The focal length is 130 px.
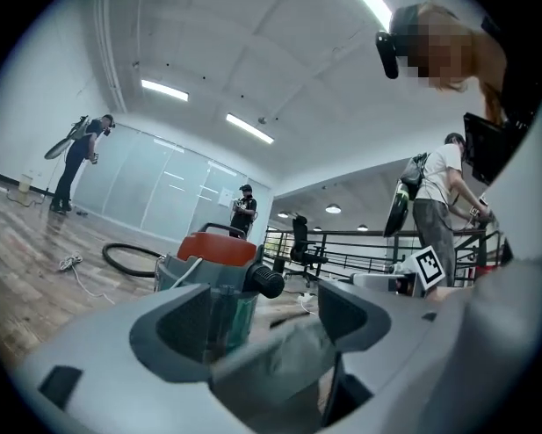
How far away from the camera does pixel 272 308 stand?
0.90m

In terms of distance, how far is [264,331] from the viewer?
574 millimetres

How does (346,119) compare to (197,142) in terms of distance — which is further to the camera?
(197,142)

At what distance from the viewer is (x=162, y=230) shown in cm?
269.2

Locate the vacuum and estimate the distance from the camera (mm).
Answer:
[215,271], 259 mm

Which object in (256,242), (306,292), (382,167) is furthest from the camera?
(256,242)

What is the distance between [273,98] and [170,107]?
3.01 metres

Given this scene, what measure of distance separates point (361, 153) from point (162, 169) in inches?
184.07

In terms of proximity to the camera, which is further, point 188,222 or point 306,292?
point 188,222

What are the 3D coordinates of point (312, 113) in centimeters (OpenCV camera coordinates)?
(108.4, -268.6, 287.0)

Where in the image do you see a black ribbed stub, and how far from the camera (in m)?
(268, 281), 0.243 m

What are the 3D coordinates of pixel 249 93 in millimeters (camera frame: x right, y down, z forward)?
(-518, -3137, 2622)

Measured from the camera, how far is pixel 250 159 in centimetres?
417.1

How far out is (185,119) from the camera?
9.865ft

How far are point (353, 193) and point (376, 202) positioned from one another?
1.33m

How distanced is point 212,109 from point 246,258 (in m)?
4.53

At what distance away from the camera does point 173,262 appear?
26.6cm

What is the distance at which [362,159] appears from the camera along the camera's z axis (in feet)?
7.49

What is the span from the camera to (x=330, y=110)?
2.62 m
